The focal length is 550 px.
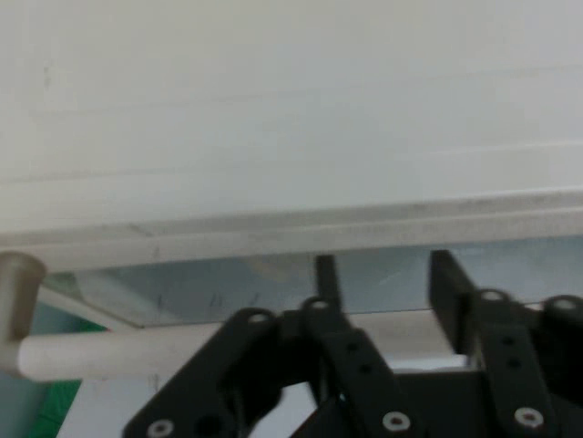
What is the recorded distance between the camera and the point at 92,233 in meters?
0.229

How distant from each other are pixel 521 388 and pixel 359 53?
0.169 meters

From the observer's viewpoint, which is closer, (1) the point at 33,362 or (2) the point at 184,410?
(2) the point at 184,410

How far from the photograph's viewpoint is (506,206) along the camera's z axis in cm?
22.1

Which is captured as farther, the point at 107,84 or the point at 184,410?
the point at 107,84

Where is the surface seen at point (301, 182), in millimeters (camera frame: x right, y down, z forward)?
(4, -15, 225)

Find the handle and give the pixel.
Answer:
[109,352]

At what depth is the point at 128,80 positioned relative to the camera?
0.244m

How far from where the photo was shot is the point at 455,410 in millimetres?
107

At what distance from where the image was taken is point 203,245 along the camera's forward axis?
0.237 meters

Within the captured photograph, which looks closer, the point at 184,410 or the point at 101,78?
the point at 184,410

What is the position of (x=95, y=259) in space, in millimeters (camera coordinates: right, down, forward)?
(-87, 18, 245)

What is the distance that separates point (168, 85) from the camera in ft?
0.791

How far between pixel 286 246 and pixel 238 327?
10.0cm

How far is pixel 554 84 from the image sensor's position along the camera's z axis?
0.225 metres

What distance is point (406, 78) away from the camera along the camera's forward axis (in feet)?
0.761

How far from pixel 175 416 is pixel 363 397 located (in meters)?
0.036
